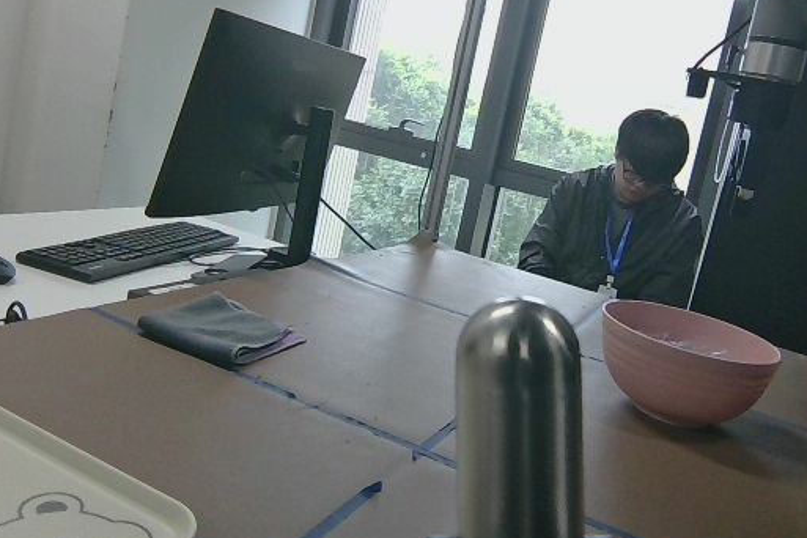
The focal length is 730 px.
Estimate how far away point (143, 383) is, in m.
0.623
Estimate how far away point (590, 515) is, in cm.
56.6
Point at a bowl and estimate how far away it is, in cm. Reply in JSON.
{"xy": [691, 368], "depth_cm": 72.8}
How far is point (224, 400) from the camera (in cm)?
62.6
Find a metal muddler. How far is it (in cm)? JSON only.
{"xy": [519, 353], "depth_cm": 13.9}
